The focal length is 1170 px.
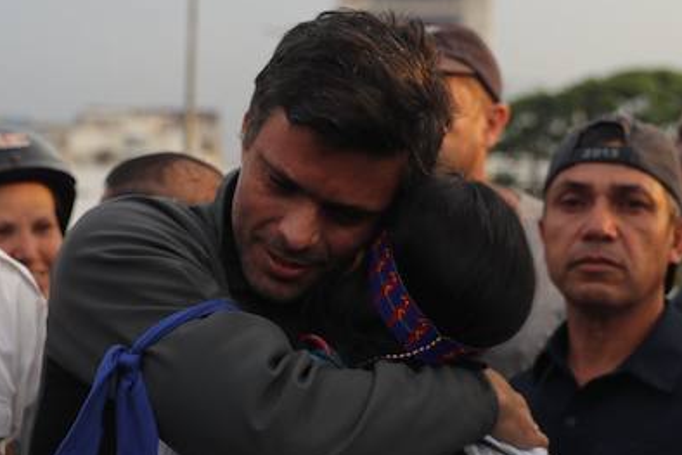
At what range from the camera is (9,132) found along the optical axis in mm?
3991

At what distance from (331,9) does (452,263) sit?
19.5 inches

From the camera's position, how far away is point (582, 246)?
304 centimetres

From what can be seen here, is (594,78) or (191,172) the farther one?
(594,78)

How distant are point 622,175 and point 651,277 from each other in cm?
29

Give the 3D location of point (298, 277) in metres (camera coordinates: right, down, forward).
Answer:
(-0.07, 0.09, 2.00)

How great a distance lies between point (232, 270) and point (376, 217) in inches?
11.2

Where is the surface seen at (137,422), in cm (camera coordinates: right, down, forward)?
(-29, 28, 166)

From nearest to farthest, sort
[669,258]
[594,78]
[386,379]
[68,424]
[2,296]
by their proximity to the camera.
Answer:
[386,379] → [68,424] → [2,296] → [669,258] → [594,78]

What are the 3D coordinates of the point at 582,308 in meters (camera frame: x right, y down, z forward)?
(0.62, 0.21, 3.03)

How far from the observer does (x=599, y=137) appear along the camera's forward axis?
3.22 metres

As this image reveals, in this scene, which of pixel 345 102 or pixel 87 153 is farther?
pixel 87 153

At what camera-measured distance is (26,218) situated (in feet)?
12.4

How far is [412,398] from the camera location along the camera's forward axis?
1.69 metres

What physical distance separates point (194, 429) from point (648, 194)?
72.0 inches

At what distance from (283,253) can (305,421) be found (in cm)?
41

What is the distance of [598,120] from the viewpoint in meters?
3.24

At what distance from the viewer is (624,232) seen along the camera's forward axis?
3040 millimetres

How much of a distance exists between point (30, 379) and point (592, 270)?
143 cm

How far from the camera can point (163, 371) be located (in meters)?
1.66

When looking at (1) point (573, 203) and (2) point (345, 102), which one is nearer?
(2) point (345, 102)

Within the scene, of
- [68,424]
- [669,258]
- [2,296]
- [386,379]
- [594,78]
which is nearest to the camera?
[386,379]

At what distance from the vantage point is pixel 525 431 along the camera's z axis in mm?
1895
